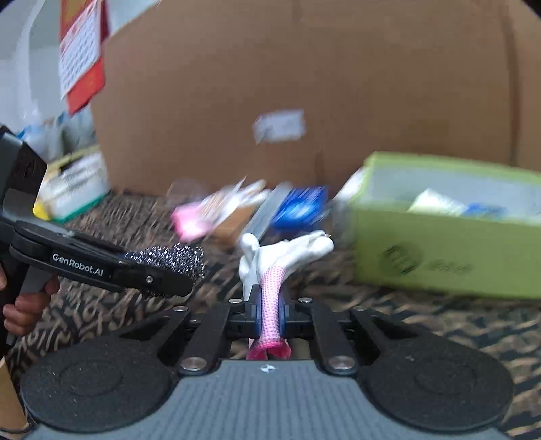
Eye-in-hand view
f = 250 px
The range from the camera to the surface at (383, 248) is 0.22 metres.
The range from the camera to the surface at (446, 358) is 0.05 metres.
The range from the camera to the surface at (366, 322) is 0.08 metres.
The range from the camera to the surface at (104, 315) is 0.23 metres.
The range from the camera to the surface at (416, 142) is 0.31 metres.
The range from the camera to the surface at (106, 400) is 0.04 metres.
